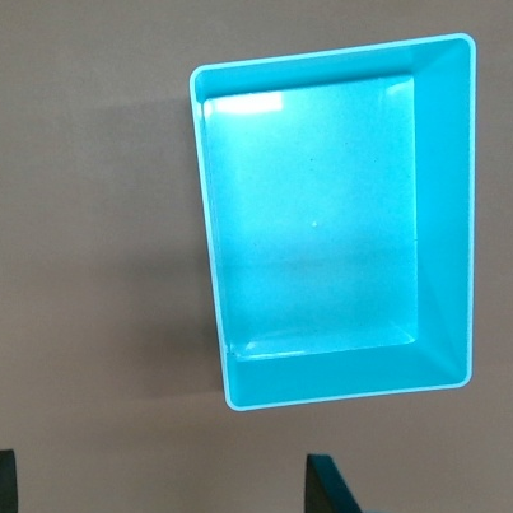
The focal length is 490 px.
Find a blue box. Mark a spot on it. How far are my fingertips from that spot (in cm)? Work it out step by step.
Where the fingertips would meet: at (165, 466), depth ~ 16.4 cm
Blue box: at (337, 154), depth ~ 51.9 cm
Forward = object depth - fingertip depth = 51.9 - 16.4 = 35.5 cm
Right of the fingertips ~ 15.9 cm
Down from the fingertips ~ -20.0 cm
Total distance = sqrt(forward**2 + right**2 + down**2) = sqrt(35.5**2 + 15.9**2 + (-20.0)**2) = 43.7 cm
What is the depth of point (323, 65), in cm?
43.2
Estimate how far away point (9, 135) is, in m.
0.519
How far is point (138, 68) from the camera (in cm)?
50.2
